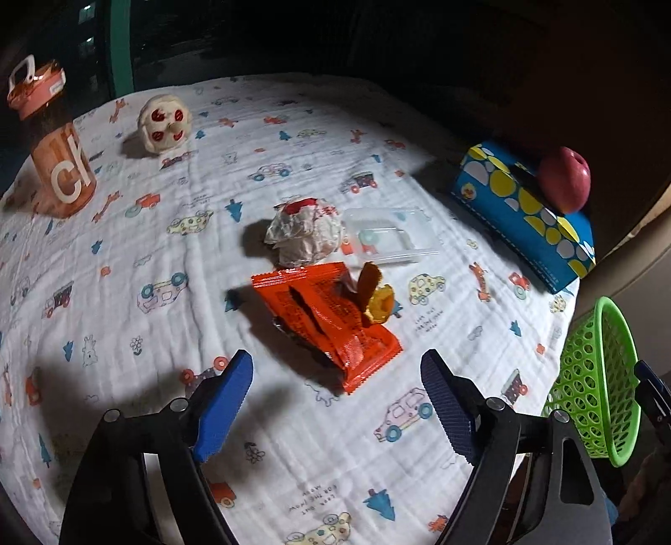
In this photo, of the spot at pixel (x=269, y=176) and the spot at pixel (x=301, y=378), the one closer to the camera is the spot at pixel (x=301, y=378).
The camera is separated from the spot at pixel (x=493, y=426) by 6.0 cm.
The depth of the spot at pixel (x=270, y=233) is 19.4 cm.
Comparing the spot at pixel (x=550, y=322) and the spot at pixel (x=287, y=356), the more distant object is the spot at pixel (x=550, y=322).
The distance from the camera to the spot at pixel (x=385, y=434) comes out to 15.9 cm.
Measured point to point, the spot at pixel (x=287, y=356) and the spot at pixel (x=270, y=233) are 9.4 cm apart.
